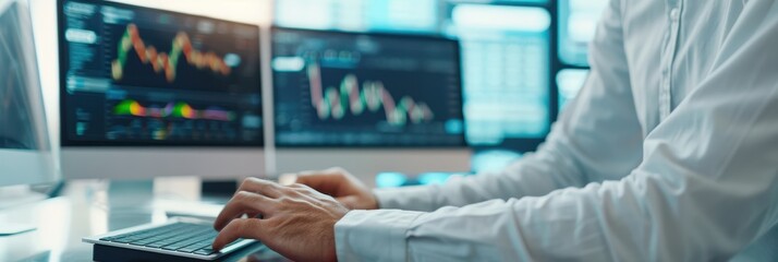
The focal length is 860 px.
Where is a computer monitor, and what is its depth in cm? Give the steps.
Position in the image: (367, 102)
Endpoints: (274, 88), (461, 115)
Size in pixels = sqrt((461 - 274)^2 + (115 - 88)^2) = 189 px
Actual size: about 48.0 cm
Depth = focal length * actual size / size in pixels = 860 * 48.0 / 189 = 218.4 cm
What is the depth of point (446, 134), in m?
2.285
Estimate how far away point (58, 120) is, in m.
1.661
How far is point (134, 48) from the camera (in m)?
1.778
